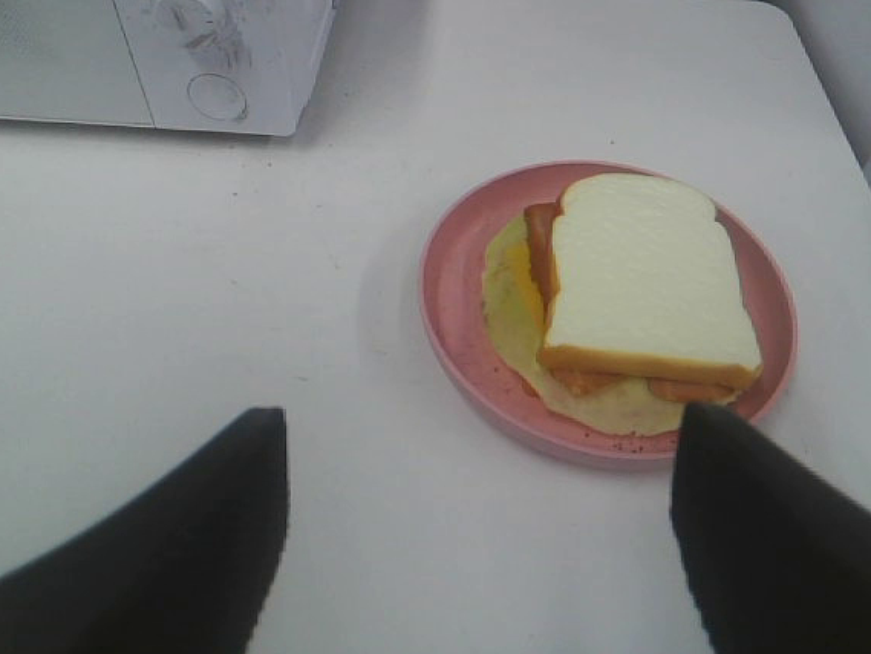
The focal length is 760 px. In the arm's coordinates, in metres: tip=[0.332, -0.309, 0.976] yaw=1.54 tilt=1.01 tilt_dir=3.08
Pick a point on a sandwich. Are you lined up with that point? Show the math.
Sandwich: at (643, 284)
Where the gripper would land if lowered straight down: below the image
Error right in the image ≈ 0.100 m
Error up in the image ≈ 0.181 m
Image right, in the arm's axes = (cos(yaw), sin(yaw)) = (cos(1.54), sin(1.54)) = (0.031, 1.000)
Image up, in the arm's axes = (-sin(yaw), cos(yaw)) = (-1.000, 0.031)
Move = error right · image right + error up · image up = 0.100 · (0.031, 1.000) + 0.181 · (-1.000, 0.031) = (-0.178, 0.106) m
Goal = tip + move = (0.332, -0.309) + (-0.178, 0.106) = (0.154, -0.203) m
Length of the move = √((-0.178)² + 0.106²) = 0.207 m
Lined up (within 0.02 m)? 0.207 ≥ 0.02, so no
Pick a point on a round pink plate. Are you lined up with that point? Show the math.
Round pink plate: at (452, 307)
Where the gripper would land if lowered straight down: below the image
Error right in the image ≈ 0.002 m
Error up in the image ≈ 0.193 m
Image right, in the arm's axes = (cos(yaw), sin(yaw)) = (cos(1.54), sin(1.54)) = (0.031, 1.000)
Image up, in the arm's axes = (-sin(yaw), cos(yaw)) = (-1.000, 0.031)
Move = error right · image right + error up · image up = 0.002 · (0.031, 1.000) + 0.193 · (-1.000, 0.031) = (-0.193, 0.008) m
Goal = tip + move = (0.332, -0.309) + (-0.193, 0.008) = (0.139, -0.301) m
Length of the move = √((-0.193)² + 0.008²) = 0.193 m
Lined up (within 0.02 m)? 0.193 ≥ 0.02, so no
